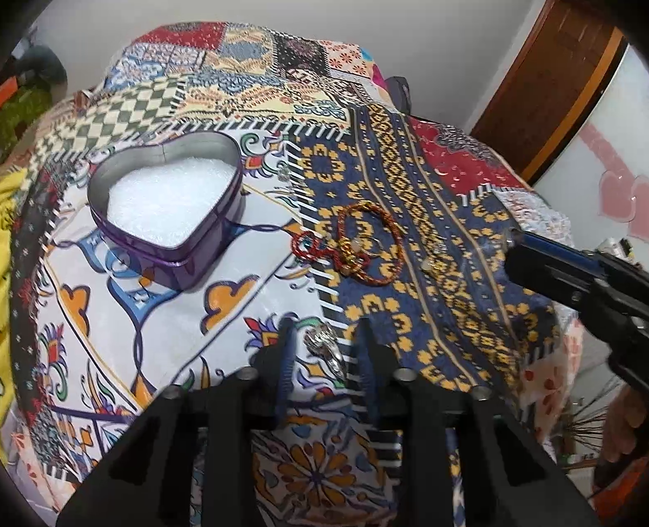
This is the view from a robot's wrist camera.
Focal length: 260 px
<question>Along the optical axis, what's the offset from point <346, 89> to point <418, 63>? Report lengths in centimetres. Don't use digits.</question>
<answer>Seventy centimetres</answer>
<question>Along the optical axis, what's the offset from point <181, 349> to point <361, 59>? Report lengths in centimetres. Don't use digits.</question>
<answer>Forty-eight centimetres</answer>
<question>Along the optical axis, what's the offset from point <276, 356> to point <231, 129>? Report lengths in centimetres. Don't use digits.</question>
<answer>Nine centimetres</answer>
<question>how far point <491, 213> from point <181, 349>
Report lengths in centimetres. Don't use digits.</question>
<answer>Twenty-four centimetres</answer>
<question>Is point <491, 213> in excess of 8 centimetres from the lens? (Y/N)</question>
<answer>Y</answer>
